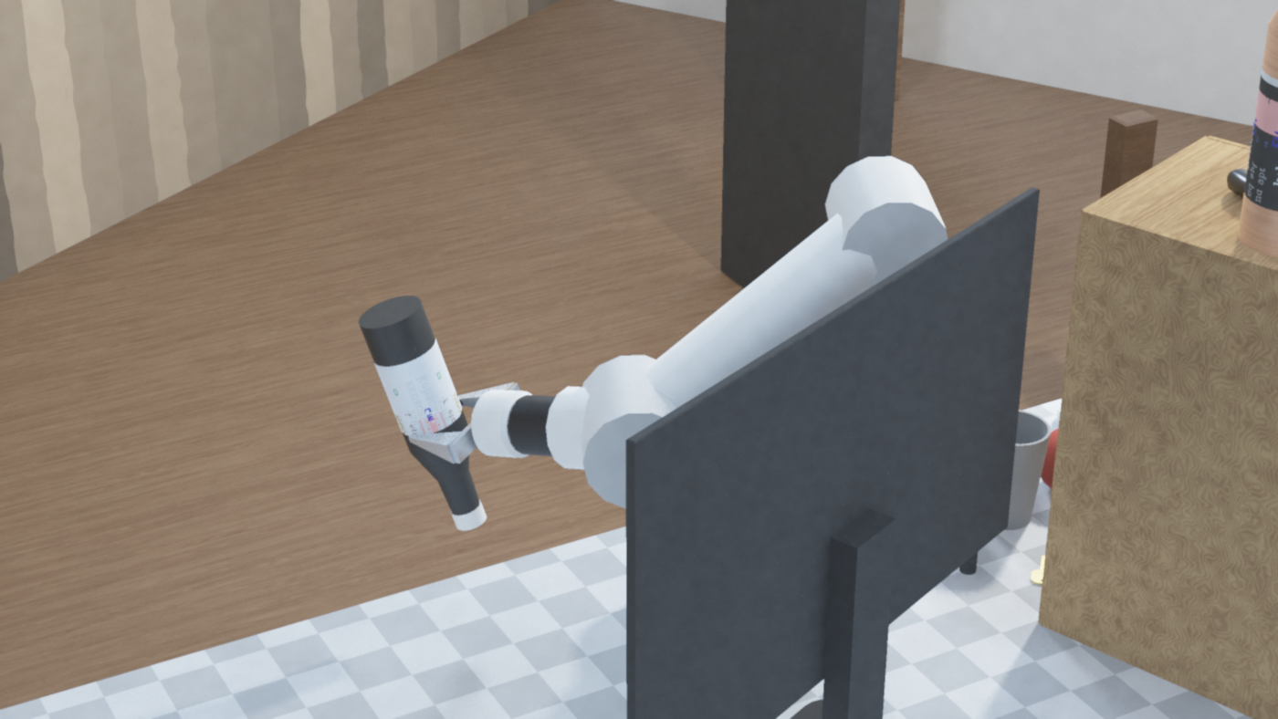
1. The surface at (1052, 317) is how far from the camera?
4.31 metres
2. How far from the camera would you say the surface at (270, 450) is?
3.84 metres
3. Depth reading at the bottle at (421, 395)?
1.96 metres
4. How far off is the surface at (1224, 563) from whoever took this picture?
1.90 metres
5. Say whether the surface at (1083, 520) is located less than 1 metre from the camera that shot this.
no
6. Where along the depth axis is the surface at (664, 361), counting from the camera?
1.86 metres
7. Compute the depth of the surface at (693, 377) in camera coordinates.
1.84 metres
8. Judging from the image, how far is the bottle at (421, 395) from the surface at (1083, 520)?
0.62 metres
